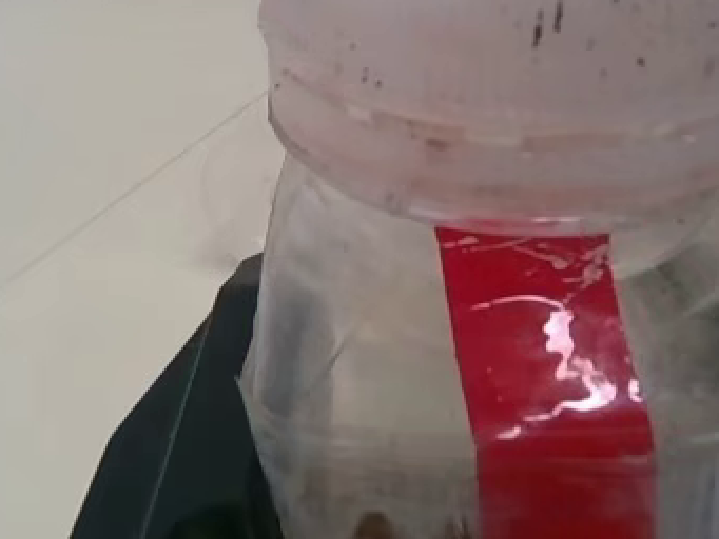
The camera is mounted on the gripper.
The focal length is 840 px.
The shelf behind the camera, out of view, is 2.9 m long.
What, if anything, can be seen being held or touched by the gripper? Nothing clearly visible
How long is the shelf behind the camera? 2.9 m
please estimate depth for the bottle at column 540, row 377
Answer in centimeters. Approx. 5.9 centimeters.
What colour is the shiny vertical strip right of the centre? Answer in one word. Red
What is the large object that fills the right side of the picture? It is a clear plastic container that looks like a bottle or jar.
